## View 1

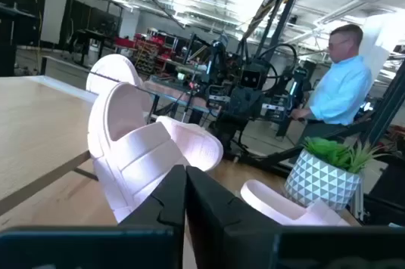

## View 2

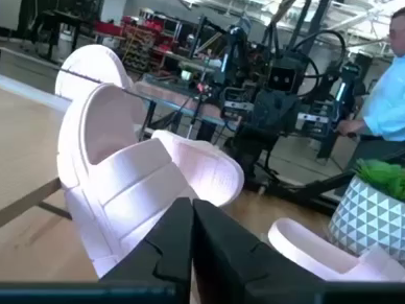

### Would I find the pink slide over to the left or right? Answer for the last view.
left

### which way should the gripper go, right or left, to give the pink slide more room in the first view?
right

